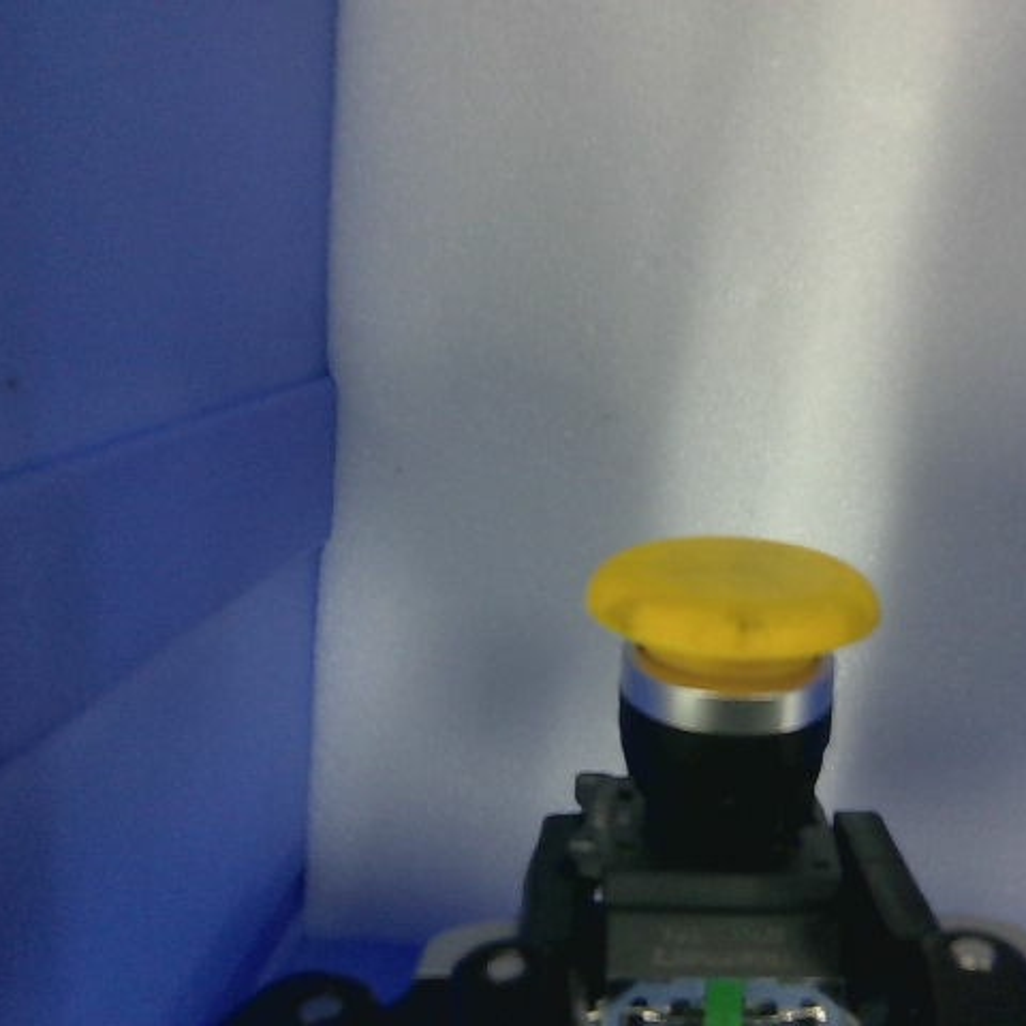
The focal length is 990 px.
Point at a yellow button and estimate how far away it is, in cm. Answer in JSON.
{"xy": [744, 610], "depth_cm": 13.9}
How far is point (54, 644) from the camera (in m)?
0.121
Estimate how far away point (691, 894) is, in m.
0.136
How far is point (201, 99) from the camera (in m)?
0.145
